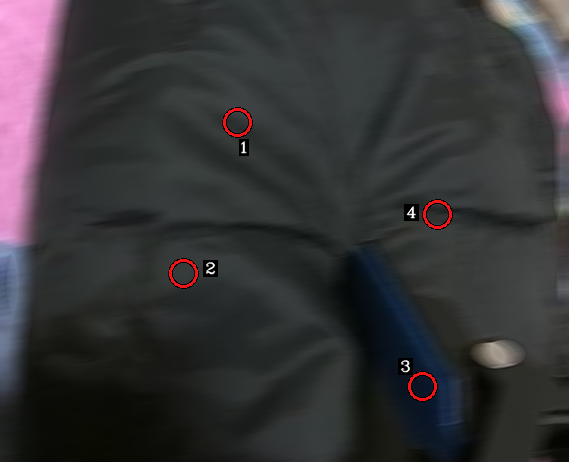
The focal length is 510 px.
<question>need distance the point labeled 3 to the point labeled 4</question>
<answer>59 mm.</answer>
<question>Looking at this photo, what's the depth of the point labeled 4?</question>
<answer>132 mm.</answer>
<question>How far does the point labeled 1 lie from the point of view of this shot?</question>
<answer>101 mm.</answer>
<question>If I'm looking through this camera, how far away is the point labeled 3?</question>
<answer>84 mm.</answer>
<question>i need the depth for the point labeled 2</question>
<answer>92 mm.</answer>
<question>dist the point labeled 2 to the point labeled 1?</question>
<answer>32 mm.</answer>
